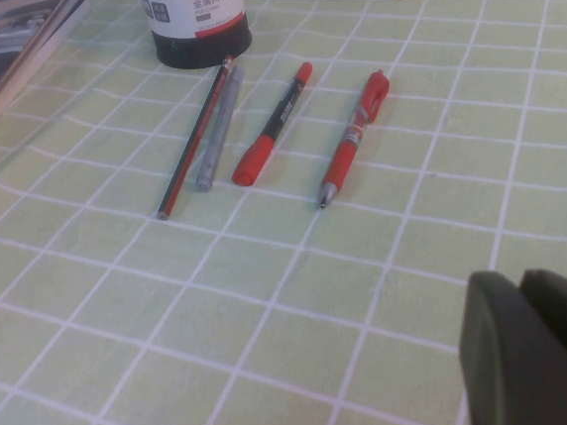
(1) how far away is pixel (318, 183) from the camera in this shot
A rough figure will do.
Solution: Roughly 36 cm from the viewpoint.
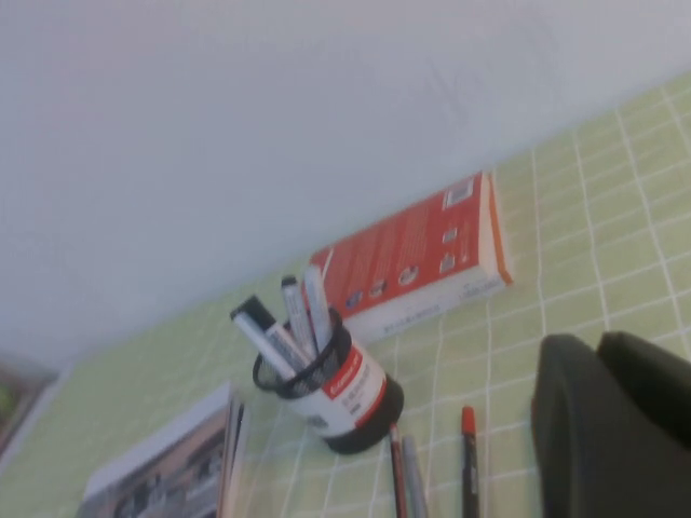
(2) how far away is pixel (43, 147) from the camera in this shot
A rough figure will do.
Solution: Roughly 90 cm from the viewpoint.
